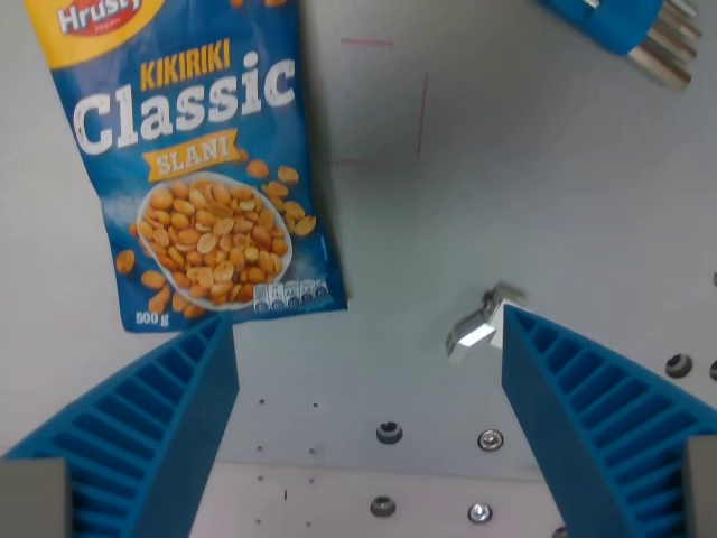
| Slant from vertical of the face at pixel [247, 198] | 68 deg |
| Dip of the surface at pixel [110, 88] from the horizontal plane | 7 deg |
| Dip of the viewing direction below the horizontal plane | 69 deg |
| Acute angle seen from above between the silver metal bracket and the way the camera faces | 44 deg |
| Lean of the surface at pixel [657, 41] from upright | 76 deg |
